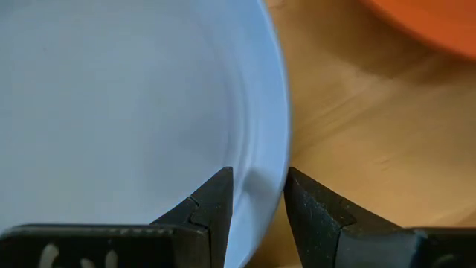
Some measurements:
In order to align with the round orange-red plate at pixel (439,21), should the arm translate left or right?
right
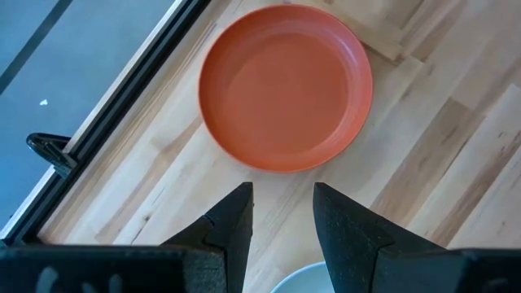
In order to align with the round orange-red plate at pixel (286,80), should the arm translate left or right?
right
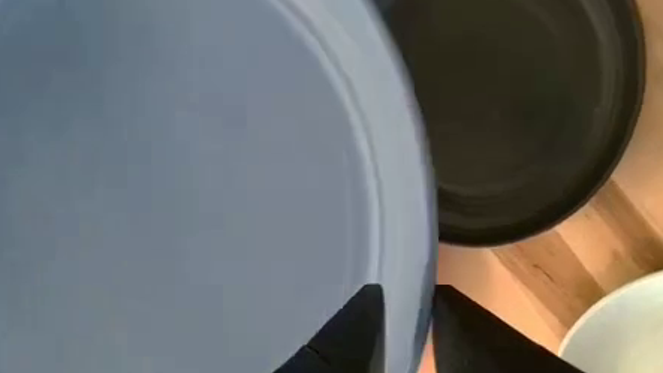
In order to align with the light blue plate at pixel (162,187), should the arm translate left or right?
left
